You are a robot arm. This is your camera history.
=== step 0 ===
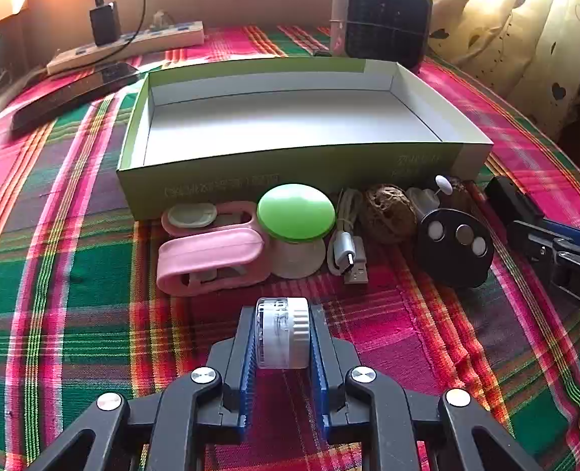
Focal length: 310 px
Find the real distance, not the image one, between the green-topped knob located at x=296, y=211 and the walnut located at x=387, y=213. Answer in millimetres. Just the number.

47

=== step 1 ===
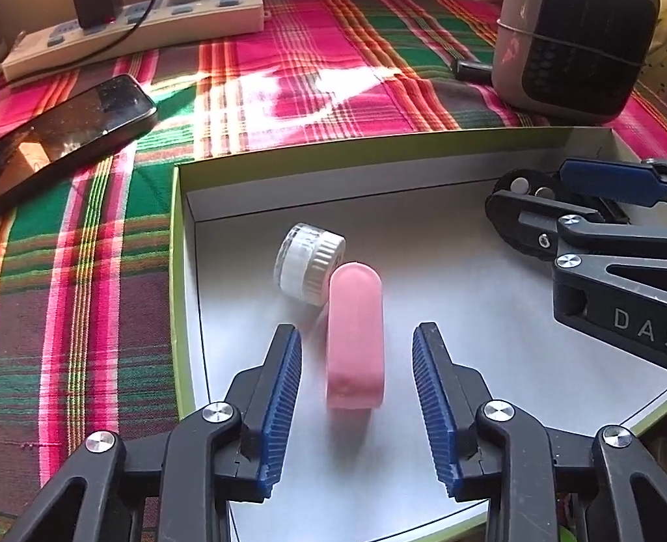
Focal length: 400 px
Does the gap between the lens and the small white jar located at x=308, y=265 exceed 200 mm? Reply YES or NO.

NO

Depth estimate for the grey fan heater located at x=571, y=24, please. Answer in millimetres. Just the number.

181

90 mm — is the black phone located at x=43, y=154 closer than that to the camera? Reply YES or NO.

NO

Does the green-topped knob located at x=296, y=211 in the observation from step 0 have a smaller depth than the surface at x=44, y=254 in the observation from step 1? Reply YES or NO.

YES

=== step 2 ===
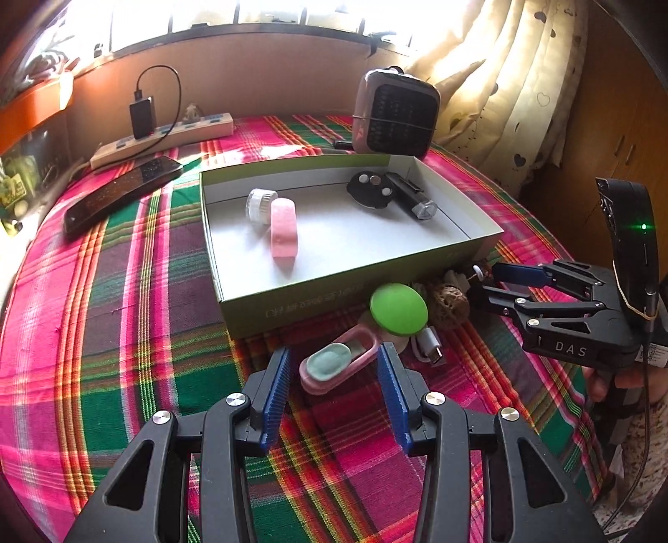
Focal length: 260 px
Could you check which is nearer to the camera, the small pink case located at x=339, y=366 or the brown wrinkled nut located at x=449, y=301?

small pink case

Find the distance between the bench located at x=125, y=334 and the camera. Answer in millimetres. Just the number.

121

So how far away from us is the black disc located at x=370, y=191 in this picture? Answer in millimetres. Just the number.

232

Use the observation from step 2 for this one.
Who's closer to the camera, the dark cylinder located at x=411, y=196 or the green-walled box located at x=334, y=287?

green-walled box

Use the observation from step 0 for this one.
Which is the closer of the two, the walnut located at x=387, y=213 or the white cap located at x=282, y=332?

white cap

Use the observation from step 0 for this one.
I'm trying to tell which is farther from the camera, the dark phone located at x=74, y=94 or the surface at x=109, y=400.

dark phone located at x=74, y=94

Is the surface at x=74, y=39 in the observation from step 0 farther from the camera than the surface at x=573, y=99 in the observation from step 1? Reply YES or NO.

YES

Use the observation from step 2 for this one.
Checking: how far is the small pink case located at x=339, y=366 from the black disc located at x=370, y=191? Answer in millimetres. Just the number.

174

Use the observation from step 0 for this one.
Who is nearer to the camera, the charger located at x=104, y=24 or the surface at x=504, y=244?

surface at x=504, y=244

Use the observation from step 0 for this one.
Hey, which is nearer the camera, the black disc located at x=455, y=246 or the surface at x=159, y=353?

surface at x=159, y=353

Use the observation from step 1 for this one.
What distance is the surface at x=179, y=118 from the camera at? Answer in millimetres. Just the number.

217

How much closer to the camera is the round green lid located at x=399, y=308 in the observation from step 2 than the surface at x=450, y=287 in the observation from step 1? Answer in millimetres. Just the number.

31

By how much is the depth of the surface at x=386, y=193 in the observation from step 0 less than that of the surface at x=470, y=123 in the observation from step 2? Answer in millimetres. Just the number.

352

